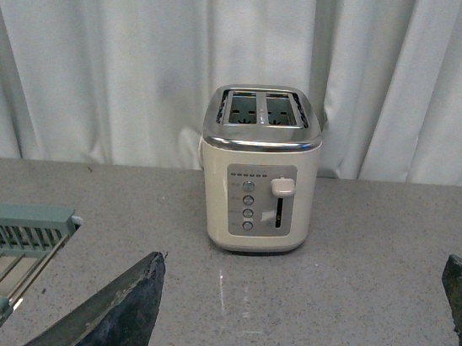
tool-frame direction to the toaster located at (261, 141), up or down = down
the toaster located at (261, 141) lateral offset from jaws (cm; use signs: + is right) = -2
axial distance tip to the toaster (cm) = 29
